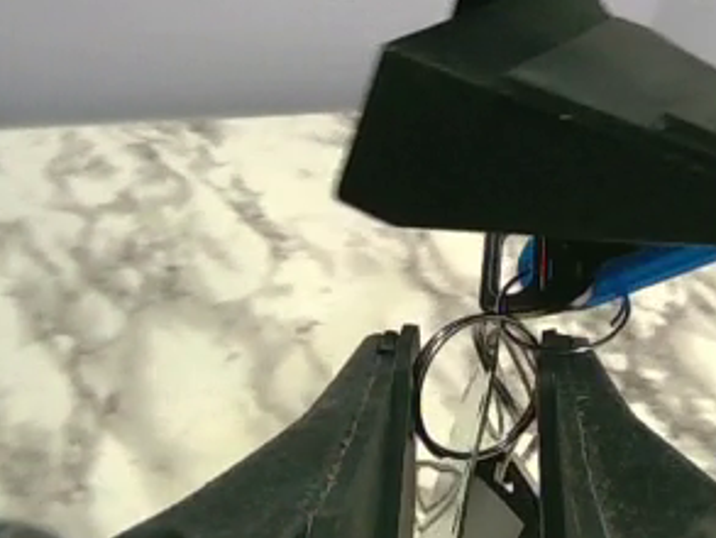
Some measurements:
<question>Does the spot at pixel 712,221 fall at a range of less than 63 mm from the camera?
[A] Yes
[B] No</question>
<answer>B</answer>
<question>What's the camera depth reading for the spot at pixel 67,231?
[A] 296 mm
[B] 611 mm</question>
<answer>B</answer>
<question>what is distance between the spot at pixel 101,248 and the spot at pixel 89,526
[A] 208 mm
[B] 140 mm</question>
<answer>A</answer>
